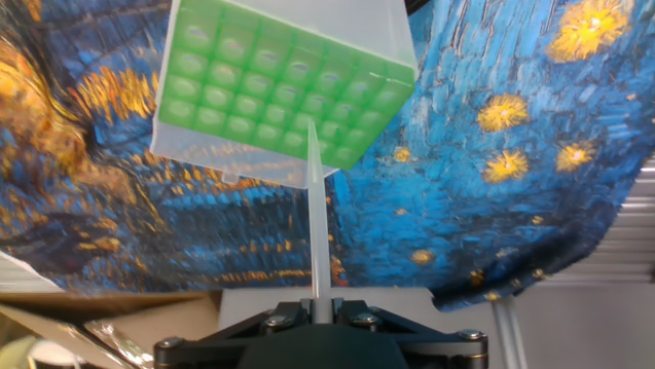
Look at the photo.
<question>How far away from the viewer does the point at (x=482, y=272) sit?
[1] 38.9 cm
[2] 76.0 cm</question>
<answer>2</answer>
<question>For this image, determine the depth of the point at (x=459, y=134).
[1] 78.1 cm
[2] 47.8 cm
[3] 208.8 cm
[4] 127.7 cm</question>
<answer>2</answer>
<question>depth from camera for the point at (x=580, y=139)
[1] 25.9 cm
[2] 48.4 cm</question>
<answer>2</answer>
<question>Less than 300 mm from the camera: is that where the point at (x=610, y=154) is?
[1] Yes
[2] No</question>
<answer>2</answer>
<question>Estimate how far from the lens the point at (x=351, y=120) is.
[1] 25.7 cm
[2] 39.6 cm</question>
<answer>1</answer>
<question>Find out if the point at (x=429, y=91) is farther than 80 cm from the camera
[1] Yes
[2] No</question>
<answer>2</answer>
